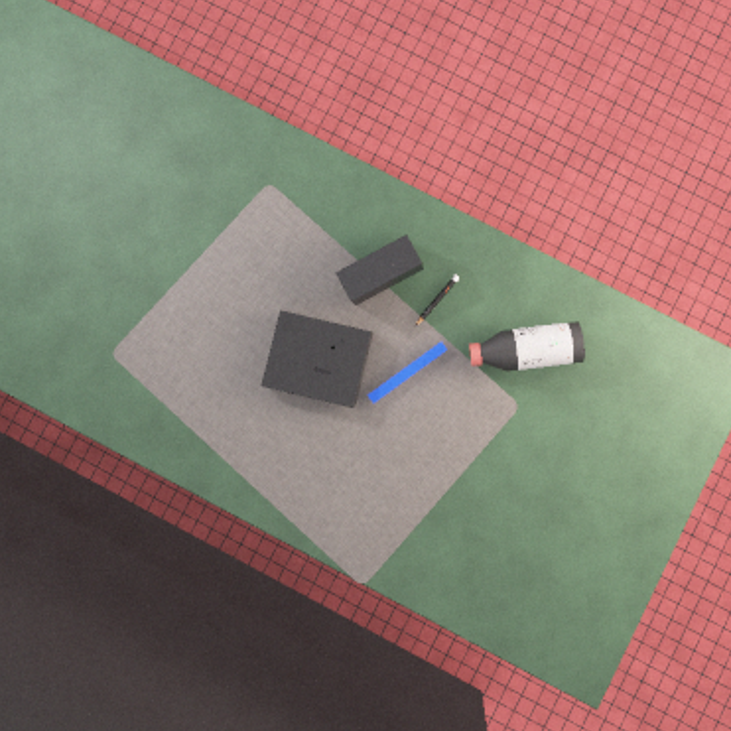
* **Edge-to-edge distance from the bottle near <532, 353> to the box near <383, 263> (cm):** 12
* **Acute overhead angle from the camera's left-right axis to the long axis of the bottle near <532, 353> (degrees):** 7
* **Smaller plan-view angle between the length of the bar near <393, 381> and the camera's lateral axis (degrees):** 36
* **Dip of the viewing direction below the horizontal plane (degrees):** 85
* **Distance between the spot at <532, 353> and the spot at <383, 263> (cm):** 23
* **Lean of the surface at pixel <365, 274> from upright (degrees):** 90
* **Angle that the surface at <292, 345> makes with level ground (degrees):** 0
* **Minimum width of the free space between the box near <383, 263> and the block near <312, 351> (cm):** 3
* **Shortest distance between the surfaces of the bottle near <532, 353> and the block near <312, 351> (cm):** 13
